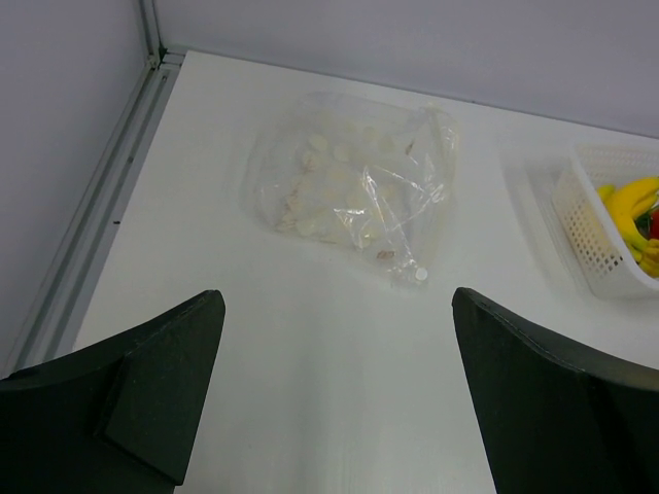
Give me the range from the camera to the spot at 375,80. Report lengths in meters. roughly 0.789 meters
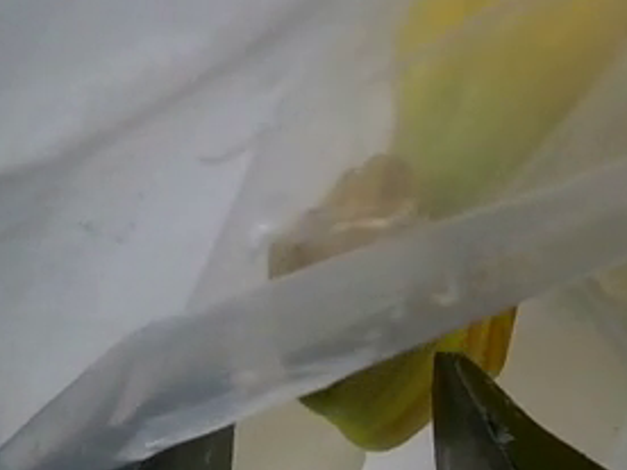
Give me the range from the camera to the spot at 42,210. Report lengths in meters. roughly 0.292 meters
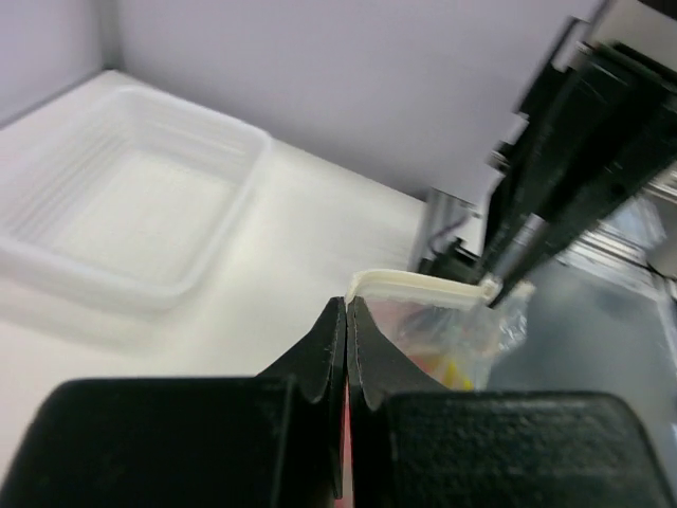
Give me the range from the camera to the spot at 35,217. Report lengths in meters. roughly 0.534 meters
